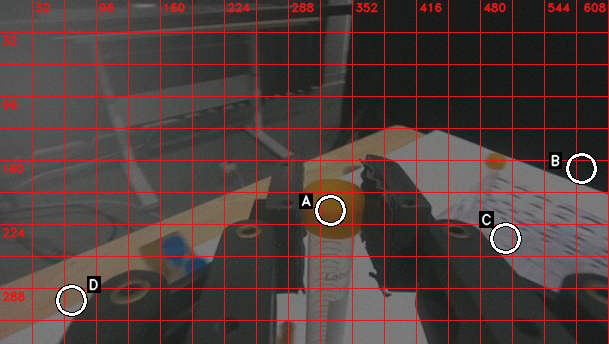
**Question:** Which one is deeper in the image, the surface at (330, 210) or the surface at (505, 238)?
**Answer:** The surface at (505, 238) is the farther one.

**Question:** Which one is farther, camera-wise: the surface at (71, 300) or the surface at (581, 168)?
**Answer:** Farther: the surface at (581, 168)

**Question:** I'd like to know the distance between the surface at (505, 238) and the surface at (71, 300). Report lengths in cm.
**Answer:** 48.9 cm or so.

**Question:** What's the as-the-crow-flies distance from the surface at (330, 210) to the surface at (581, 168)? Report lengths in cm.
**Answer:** Around 114.3 cm.

